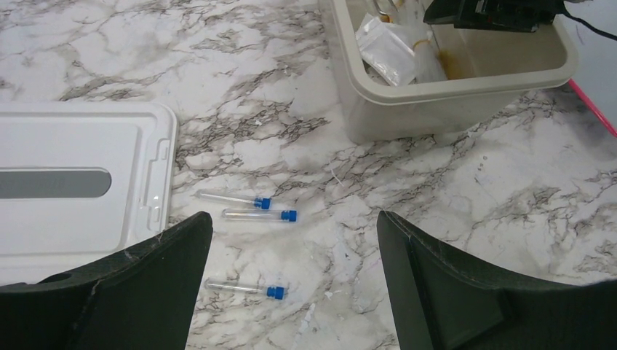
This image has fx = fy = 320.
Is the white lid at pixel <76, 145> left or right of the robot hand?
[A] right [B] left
B
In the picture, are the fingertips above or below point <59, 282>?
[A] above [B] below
A
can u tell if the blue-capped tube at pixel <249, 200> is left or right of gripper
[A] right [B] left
B
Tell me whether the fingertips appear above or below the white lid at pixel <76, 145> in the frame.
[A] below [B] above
A
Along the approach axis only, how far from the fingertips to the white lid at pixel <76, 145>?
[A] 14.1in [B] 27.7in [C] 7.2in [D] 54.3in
C
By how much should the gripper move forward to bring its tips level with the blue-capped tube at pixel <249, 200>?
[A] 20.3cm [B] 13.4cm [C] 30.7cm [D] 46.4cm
B
